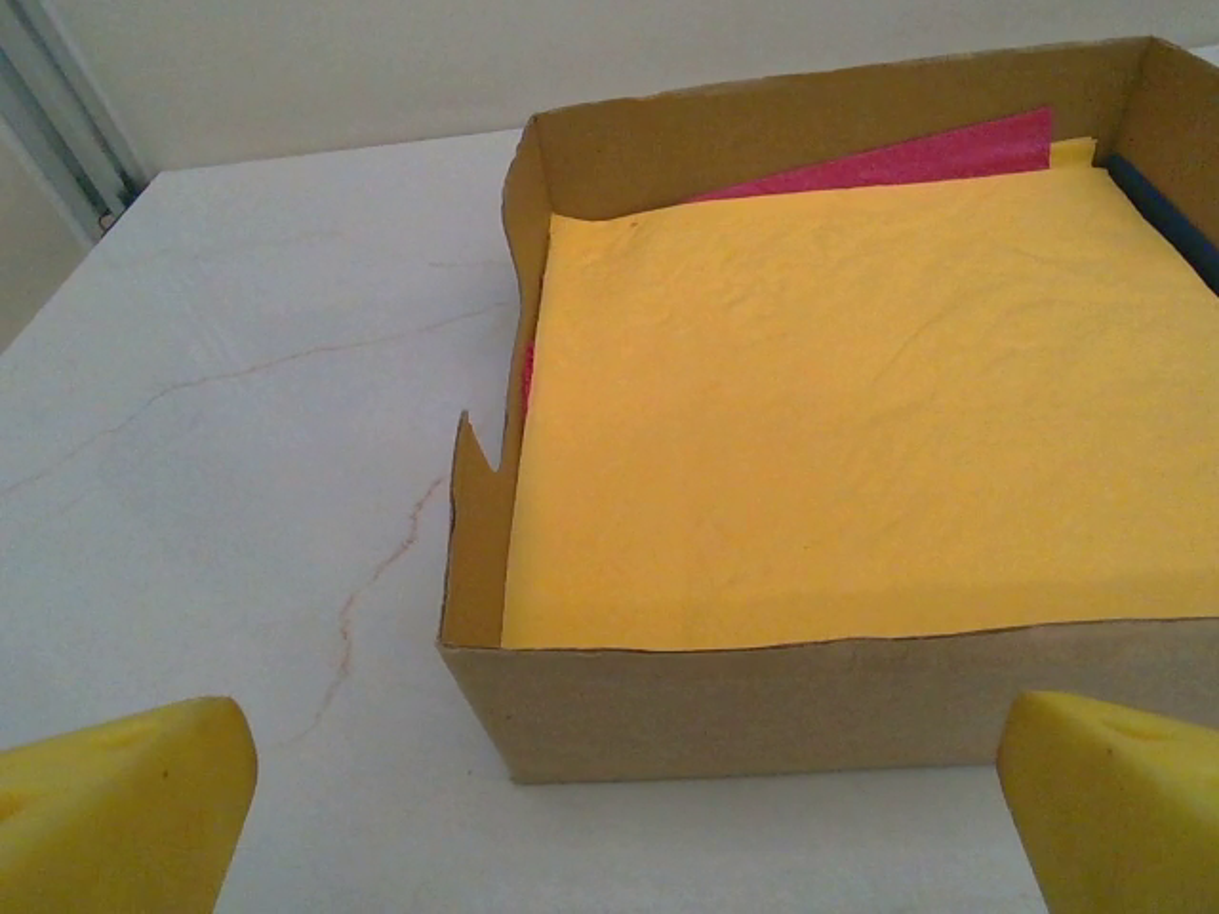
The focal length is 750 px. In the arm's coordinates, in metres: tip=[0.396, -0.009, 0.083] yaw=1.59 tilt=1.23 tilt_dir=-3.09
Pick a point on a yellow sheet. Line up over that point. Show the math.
Yellow sheet: at (839, 419)
Spot straight below the gripper: (659, 891)
Error right in the image: about 0.054 m
Error up in the image: about 0.109 m
Image right, in the arm's axes = (cos(yaw), sin(yaw)) = (cos(1.59), sin(1.59)) = (-0.019, 1.000)
Image up, in the arm's axes = (-sin(yaw), cos(yaw)) = (-1.000, -0.019)
Move = error right * image right + error up * image up = 0.054 * (-0.019, 1.000) + 0.109 * (-1.000, -0.019) = (-0.110, 0.052) m
Target = tip + move = (0.396, -0.009) + (-0.110, 0.052) = (0.286, 0.043) m
Length of the move = sqrt((-0.110)^2 + 0.052^2) = 0.122 m
Lined up before moving (within 0.02 m)? 0.122 >= 0.02, so no
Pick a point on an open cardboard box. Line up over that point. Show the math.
Open cardboard box: at (762, 715)
Spot straight below the gripper: (659, 891)
Error right in the image: about 0.021 m
Error up in the image: about 0.018 m
Image right, in the arm's axes = (cos(yaw), sin(yaw)) = (cos(1.59), sin(1.59)) = (-0.019, 1.000)
Image up, in the arm's axes = (-sin(yaw), cos(yaw)) = (-1.000, -0.019)
Move = error right * image right + error up * image up = 0.021 * (-0.019, 1.000) + 0.018 * (-1.000, -0.019) = (-0.018, 0.021) m
Target = tip + move = (0.396, -0.009) + (-0.018, 0.021) = (0.378, 0.012) m
Length of the move = sqrt((-0.018)^2 + 0.021^2) = 0.028 m
Lined up before moving (within 0.02 m)? 0.028 >= 0.02, so no
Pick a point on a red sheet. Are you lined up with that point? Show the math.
Red sheet: at (915, 157)
Spot straight below the gripper: (659, 891)
Error right in the image: about 0.103 m
Error up in the image: about 0.223 m
Image right, in the arm's axes = (cos(yaw), sin(yaw)) = (cos(1.59), sin(1.59)) = (-0.019, 1.000)
Image up, in the arm's axes = (-sin(yaw), cos(yaw)) = (-1.000, -0.019)
Move = error right * image right + error up * image up = 0.103 * (-0.019, 1.000) + 0.223 * (-1.000, -0.019) = (-0.225, 0.099) m
Target = tip + move = (0.396, -0.009) + (-0.225, 0.099) = (0.171, 0.090) m
Length of the move = sqrt((-0.225)^2 + 0.099^2) = 0.246 m
Lined up (within 0.02 m)? 0.246 >= 0.02, so no
